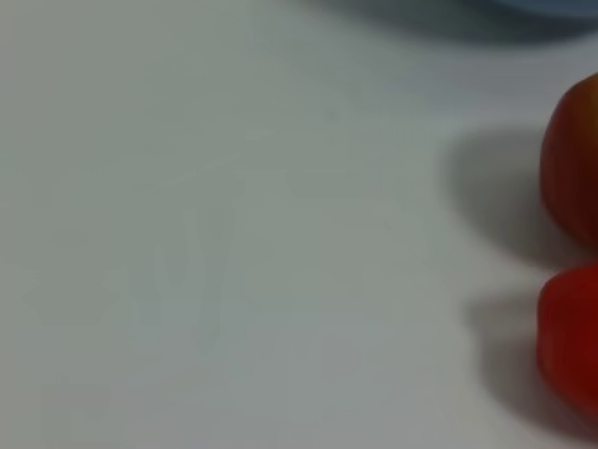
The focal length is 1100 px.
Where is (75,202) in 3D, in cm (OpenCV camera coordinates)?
(-9.0, -0.9, 44.0)

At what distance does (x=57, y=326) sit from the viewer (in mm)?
404

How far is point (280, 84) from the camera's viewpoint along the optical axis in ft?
1.615

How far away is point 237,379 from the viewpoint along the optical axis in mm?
397

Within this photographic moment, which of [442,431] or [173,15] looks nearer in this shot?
[442,431]

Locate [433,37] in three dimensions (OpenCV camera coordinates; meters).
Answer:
(0.063, -0.088, 0.520)

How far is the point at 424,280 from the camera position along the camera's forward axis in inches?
17.04

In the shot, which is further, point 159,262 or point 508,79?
point 508,79

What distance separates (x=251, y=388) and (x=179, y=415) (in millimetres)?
28

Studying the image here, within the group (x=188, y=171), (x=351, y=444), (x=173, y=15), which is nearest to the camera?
(x=351, y=444)

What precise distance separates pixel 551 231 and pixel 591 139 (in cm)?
5.9

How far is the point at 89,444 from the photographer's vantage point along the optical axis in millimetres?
377

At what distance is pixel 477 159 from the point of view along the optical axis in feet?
1.558

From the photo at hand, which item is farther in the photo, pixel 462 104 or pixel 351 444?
pixel 462 104

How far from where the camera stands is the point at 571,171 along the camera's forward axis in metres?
0.412

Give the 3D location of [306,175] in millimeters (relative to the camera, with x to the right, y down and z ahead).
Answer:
(3, -21, 460)

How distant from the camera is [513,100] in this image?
499mm

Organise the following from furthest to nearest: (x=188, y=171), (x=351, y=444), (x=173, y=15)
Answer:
(x=173, y=15) → (x=188, y=171) → (x=351, y=444)

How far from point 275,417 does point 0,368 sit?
9.9 centimetres

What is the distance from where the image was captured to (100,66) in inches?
19.20

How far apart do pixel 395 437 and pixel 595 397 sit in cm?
6.9

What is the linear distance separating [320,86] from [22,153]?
0.443 ft

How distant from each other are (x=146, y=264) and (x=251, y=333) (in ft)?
0.166
